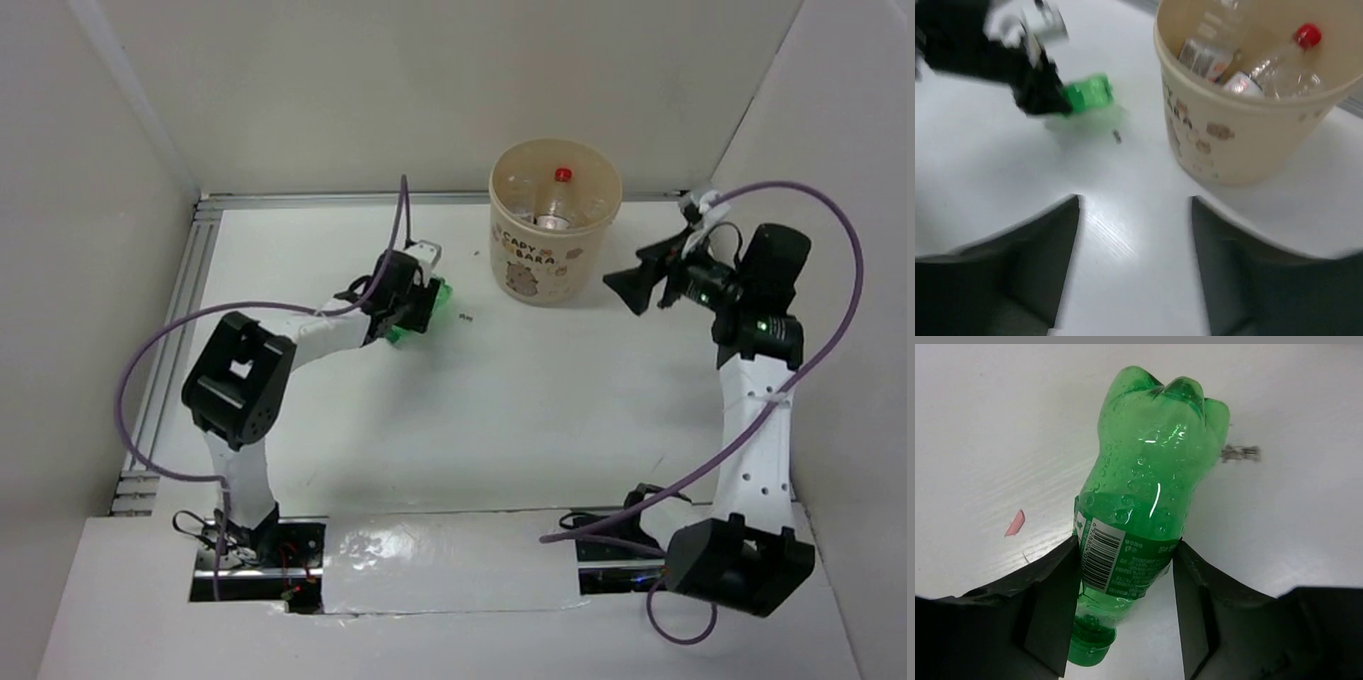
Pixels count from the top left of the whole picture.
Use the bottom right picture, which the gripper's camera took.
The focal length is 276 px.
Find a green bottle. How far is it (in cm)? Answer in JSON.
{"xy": [1153, 463], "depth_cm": 11.5}
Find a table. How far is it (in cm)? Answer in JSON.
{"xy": [999, 428], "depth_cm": 19.7}
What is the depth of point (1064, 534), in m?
0.200
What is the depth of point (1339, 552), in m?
0.199
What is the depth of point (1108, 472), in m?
0.117
